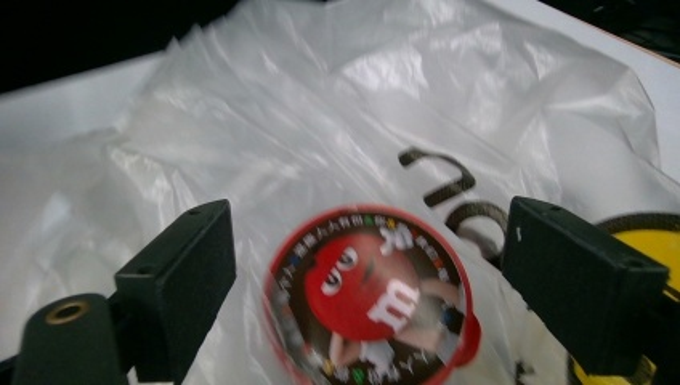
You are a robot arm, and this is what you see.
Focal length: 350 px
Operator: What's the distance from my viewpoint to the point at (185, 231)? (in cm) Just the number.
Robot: 7.9
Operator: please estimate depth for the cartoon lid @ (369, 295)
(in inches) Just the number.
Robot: 4.2
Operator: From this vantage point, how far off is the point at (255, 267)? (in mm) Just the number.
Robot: 192
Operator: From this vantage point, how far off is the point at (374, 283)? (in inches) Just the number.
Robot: 4.3
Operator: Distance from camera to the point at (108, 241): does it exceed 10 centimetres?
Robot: Yes
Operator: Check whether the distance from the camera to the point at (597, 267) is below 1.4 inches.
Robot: No
